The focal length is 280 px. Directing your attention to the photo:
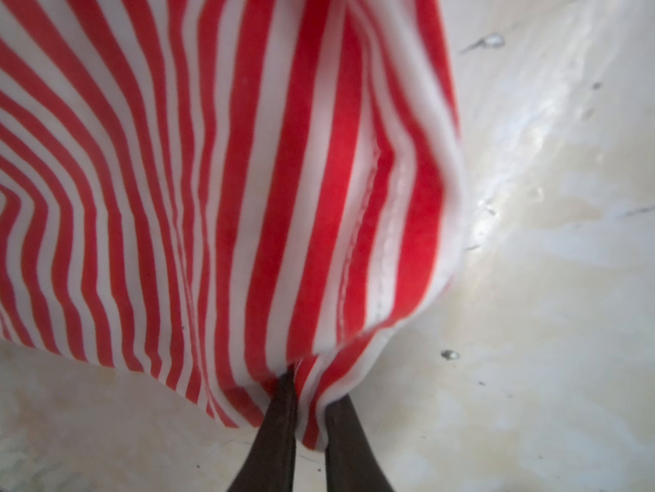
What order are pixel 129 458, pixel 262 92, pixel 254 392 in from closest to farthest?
pixel 262 92, pixel 254 392, pixel 129 458

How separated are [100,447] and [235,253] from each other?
0.490 ft

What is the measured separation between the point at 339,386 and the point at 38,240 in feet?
0.397

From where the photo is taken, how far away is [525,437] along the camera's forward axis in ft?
0.307

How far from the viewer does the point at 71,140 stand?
0.078 metres

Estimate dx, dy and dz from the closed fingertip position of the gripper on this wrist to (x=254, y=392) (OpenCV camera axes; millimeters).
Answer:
(-17, 0, 1)

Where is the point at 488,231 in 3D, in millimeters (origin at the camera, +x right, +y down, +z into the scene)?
(40, -4, 71)

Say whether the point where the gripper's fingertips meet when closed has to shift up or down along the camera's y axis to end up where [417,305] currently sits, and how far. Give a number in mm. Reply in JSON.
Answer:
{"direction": "up", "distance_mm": 33}

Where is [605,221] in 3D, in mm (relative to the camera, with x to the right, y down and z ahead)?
(63, -5, 67)

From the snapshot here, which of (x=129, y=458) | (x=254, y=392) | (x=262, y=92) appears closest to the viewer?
(x=262, y=92)

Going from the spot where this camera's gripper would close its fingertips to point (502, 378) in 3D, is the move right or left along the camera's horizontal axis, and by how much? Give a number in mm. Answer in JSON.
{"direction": "right", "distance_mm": 60}

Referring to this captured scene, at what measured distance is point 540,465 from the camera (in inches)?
3.81

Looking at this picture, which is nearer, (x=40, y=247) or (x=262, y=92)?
(x=262, y=92)

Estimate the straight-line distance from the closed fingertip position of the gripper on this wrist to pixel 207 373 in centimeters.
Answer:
3.5

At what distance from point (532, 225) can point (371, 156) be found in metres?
0.041

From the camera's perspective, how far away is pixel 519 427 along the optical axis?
9.2cm

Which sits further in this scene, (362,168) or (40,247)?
(40,247)

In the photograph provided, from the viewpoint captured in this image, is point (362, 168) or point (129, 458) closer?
point (362, 168)

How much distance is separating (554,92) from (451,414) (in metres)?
0.088

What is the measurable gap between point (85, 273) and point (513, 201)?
140mm

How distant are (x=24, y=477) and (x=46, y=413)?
84 mm

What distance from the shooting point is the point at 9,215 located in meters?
0.092

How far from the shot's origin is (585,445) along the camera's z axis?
0.091 metres

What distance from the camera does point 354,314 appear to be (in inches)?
3.07

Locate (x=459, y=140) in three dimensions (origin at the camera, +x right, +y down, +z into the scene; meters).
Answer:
(0.029, -0.022, 0.063)

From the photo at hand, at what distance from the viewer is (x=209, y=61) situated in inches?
2.47

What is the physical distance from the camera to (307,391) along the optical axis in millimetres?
86
